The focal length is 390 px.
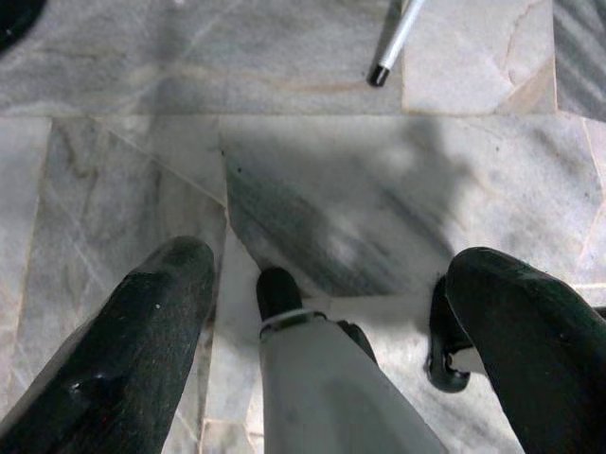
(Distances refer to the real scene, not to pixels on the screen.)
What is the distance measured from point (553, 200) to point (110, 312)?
0.81 meters

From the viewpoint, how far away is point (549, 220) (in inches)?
27.71

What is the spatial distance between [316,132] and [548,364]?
25.35 inches

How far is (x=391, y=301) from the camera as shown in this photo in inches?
26.23

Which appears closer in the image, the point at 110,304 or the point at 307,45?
the point at 110,304

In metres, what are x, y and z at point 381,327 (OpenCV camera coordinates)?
(0.126, 0.168, 0.661)

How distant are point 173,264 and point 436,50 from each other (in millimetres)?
761

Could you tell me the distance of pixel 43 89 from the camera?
25.84 inches

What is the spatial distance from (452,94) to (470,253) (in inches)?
27.33

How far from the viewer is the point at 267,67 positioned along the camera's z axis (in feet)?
2.24

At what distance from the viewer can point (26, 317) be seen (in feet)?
2.07

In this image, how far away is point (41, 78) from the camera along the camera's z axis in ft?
2.16

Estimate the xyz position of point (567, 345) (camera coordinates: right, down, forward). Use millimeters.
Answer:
(42, 19, 62)

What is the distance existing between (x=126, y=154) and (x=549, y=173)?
0.77 meters

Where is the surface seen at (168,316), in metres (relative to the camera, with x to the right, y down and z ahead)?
(-0.025, 0.016, 0.069)

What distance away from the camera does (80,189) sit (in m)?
0.65

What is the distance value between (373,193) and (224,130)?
0.28 m

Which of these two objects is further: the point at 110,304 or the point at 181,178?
the point at 181,178

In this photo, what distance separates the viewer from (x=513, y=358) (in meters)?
0.08

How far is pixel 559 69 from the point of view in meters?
0.73

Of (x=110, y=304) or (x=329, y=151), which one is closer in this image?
(x=110, y=304)
